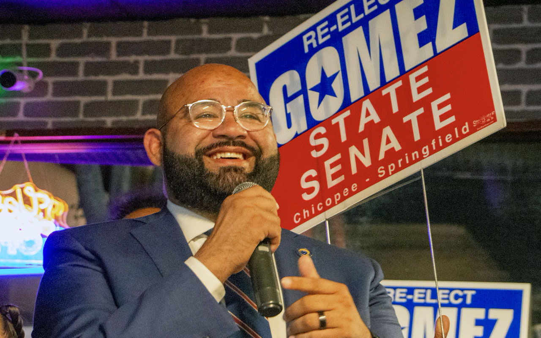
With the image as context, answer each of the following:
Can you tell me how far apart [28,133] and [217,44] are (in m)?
1.13

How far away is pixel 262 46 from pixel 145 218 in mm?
1692

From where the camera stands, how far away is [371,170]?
77.2 inches

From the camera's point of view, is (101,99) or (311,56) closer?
(311,56)

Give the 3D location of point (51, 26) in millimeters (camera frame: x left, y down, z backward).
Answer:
(1270, -826, -3066)

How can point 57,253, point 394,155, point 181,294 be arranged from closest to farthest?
1. point 181,294
2. point 57,253
3. point 394,155

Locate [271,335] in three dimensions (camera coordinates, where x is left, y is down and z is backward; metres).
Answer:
(0.00, 0.37, -1.17)

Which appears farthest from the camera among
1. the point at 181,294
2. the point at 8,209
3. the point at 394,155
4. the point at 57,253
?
the point at 8,209

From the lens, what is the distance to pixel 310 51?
2127 mm

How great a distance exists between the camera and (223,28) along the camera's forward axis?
2934 millimetres

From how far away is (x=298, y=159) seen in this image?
2.08 m

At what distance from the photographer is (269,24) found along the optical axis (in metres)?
2.91

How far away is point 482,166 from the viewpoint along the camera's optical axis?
2486 mm

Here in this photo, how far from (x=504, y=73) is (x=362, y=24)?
1026 millimetres

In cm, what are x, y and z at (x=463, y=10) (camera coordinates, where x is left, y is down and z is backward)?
(-71, -58, -194)

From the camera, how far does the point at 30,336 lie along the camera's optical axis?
2.60 meters

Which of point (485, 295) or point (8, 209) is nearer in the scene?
point (485, 295)

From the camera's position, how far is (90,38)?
3016mm

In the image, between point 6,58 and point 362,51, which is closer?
point 362,51

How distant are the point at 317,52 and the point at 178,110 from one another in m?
0.79

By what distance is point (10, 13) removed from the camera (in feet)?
9.76

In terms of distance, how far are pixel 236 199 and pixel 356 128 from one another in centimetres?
105

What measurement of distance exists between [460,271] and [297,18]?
1551mm
